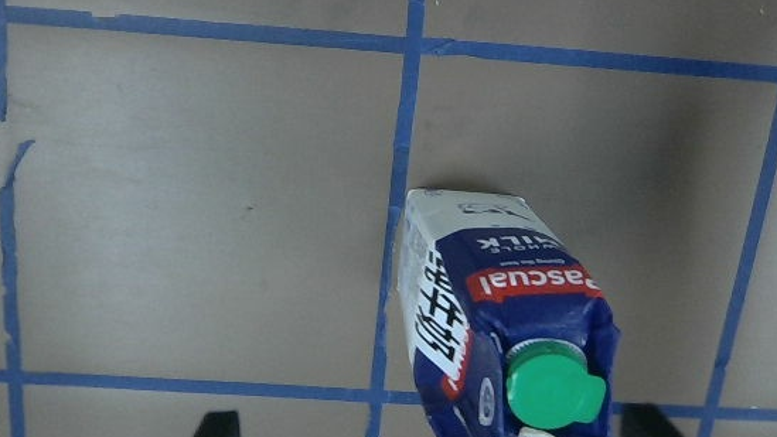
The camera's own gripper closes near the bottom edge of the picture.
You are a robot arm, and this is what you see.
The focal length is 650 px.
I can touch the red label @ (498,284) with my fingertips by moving 1.4 in to the right, 0.4 in up and 3.9 in forward.
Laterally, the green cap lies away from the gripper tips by 2.0 in to the right.
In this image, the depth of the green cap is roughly 9.5 in.
